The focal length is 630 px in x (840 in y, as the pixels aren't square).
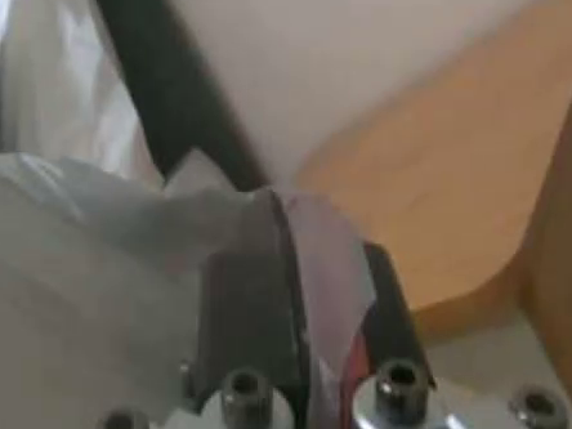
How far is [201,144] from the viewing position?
848 millimetres

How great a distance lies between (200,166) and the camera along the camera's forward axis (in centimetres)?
82.1

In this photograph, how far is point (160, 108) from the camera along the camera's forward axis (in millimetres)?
827

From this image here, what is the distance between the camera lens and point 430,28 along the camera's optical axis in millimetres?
663

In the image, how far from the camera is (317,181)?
0.691 meters

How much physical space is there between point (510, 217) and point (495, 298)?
4.2cm

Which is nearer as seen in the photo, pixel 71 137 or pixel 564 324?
pixel 564 324

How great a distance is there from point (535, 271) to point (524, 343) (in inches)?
1.26

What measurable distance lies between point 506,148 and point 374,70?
31.4 cm

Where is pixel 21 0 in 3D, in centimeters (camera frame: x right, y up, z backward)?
(-32.5, 19.7, -73.7)

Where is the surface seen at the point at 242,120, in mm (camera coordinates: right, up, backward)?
(-62, 96, -856)

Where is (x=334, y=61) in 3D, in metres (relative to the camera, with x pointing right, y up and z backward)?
(0.054, 0.134, -0.739)

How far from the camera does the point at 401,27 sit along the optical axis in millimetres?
678

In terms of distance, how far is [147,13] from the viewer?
2.675ft

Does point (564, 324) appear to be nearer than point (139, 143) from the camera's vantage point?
Yes

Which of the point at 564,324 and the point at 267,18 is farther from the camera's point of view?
the point at 267,18

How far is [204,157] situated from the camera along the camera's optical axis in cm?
84.2

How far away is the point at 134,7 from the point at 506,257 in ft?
2.023

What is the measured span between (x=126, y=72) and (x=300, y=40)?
0.240 metres

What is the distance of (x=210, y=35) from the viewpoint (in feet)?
2.663

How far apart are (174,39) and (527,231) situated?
593 mm
